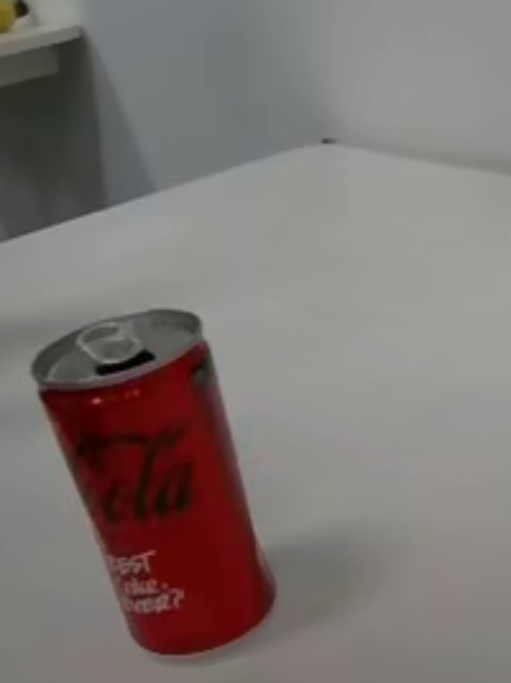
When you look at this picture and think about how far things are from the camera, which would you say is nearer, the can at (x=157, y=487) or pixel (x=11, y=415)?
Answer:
can at (x=157, y=487)
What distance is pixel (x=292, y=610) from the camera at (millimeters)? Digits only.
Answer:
336
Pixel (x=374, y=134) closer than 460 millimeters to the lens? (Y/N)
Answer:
N
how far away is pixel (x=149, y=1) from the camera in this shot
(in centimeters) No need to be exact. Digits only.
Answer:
139
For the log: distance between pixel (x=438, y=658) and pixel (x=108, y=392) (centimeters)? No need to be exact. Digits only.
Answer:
13
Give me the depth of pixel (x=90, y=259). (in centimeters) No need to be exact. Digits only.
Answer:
82
